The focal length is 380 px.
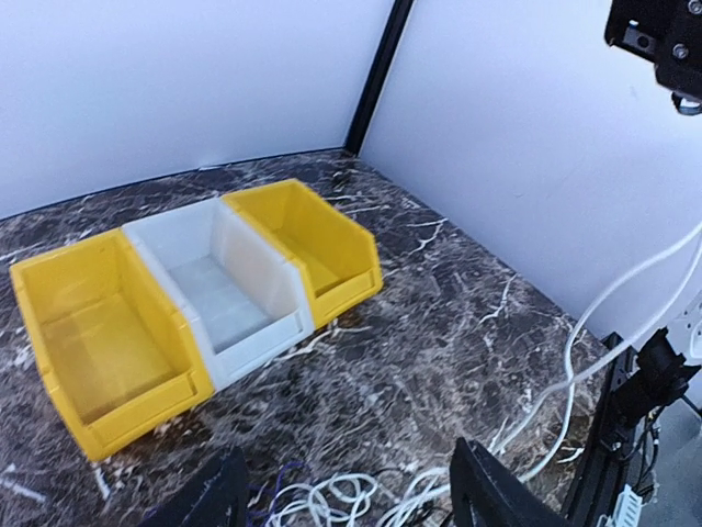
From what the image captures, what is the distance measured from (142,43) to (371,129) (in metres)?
0.574

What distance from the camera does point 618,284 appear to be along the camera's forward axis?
56.1cm

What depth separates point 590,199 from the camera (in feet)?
1.883

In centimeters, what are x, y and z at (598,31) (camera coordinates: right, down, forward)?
(44.5, -40.4, 45.8)

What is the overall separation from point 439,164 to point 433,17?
0.326 meters

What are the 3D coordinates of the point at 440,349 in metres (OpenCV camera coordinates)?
(0.120, 0.103, 0.441)

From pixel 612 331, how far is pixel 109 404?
80.5 cm

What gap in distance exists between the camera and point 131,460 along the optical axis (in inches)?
9.48

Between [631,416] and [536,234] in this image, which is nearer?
[631,416]

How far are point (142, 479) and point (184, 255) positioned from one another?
0.831 feet

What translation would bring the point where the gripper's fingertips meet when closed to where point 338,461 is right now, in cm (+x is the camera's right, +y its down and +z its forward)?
(-0.5, 11.8, 20.7)

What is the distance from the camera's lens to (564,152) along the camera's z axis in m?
0.583

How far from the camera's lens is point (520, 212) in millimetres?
680

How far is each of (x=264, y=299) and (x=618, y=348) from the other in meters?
0.605

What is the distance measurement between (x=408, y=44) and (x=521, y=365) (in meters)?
0.681

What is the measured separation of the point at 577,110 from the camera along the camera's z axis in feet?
1.769

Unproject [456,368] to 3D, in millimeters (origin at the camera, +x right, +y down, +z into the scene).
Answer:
(137, 123, 423)

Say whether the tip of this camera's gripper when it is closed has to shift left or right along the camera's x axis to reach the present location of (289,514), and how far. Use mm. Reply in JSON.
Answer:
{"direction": "left", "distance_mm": 44}

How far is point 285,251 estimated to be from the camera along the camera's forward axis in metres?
0.367

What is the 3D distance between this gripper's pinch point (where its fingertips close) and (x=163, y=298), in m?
0.240

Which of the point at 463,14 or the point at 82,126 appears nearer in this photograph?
the point at 82,126

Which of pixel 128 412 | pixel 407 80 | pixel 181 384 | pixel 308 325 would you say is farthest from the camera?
pixel 407 80

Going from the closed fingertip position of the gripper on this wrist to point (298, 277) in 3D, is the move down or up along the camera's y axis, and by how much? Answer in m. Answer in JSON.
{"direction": "up", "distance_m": 0.042}

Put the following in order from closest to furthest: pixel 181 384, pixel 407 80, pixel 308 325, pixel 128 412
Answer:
pixel 128 412 < pixel 181 384 < pixel 308 325 < pixel 407 80

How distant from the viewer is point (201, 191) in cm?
54.5

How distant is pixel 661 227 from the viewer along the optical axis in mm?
489

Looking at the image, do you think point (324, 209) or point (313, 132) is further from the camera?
point (313, 132)
